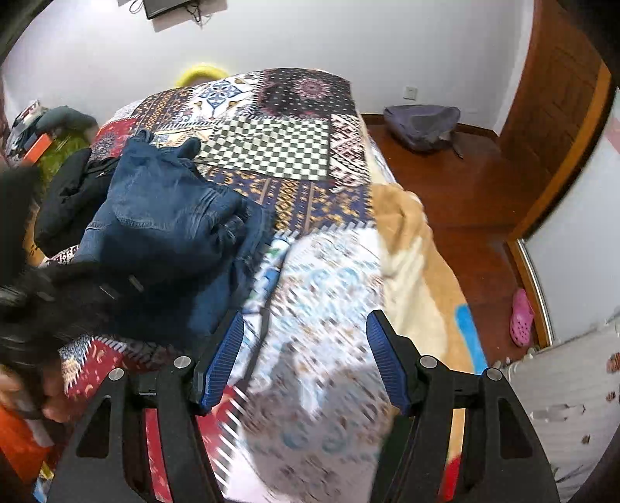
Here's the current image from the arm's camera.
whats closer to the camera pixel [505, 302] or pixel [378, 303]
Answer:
pixel [378, 303]
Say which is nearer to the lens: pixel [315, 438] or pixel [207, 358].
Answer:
pixel [207, 358]
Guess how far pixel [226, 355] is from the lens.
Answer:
8.4 cm
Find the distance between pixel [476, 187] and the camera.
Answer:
102.1 cm
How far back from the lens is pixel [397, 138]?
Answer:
119.2 cm
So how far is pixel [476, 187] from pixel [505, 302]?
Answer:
66.3 cm
